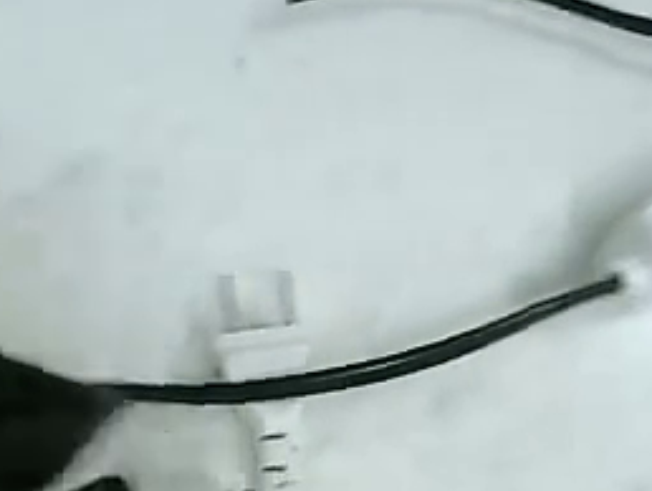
I want to know how far the spot at (418, 130) is from the camera. Round it. Answer: 0.30m.
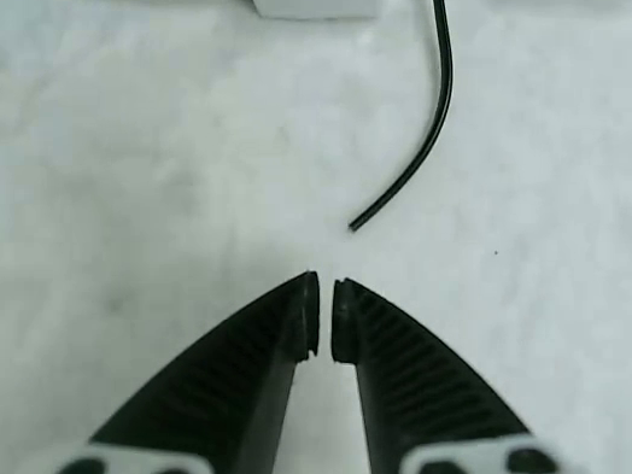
I want to know how far the spot at (100, 458) is from the camera. Round it. Answer: 0.08m.
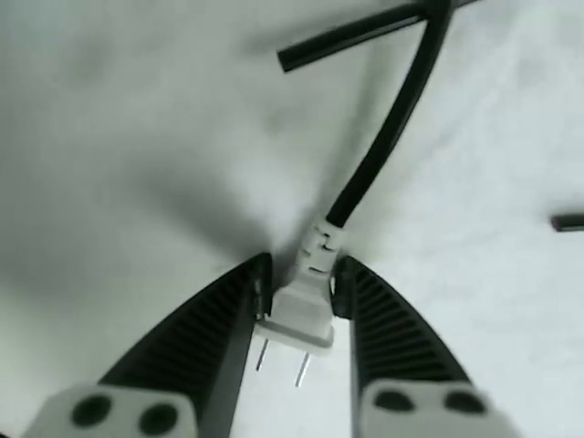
I want to know how far the white table at pixel (110, 110) is from the camera. Round it. Answer: 0.11m.
